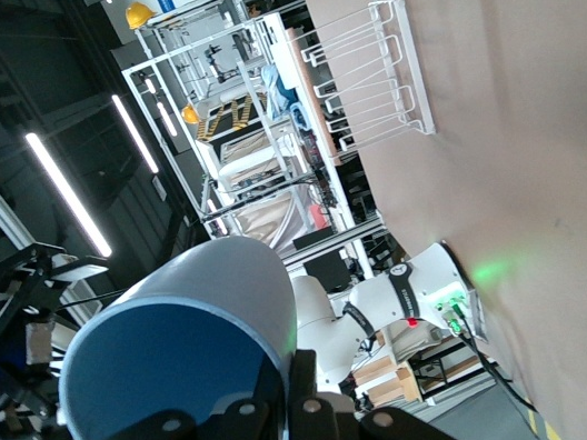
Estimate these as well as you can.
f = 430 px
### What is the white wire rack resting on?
The white wire rack is on the beige tabletop.

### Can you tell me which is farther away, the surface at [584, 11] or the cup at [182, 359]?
the surface at [584, 11]

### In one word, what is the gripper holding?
Cup

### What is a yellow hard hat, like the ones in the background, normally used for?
It is worn to protect a person's head from injury.

